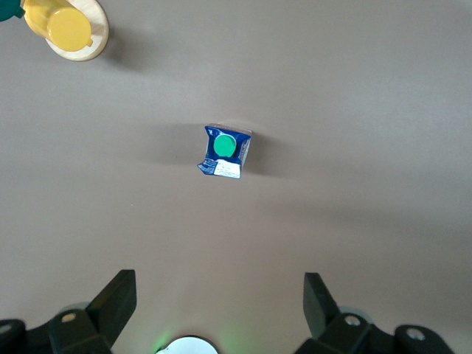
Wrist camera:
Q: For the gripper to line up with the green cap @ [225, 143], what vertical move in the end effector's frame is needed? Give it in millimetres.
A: 93 millimeters up
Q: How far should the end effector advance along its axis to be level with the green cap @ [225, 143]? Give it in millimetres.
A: 266 millimeters
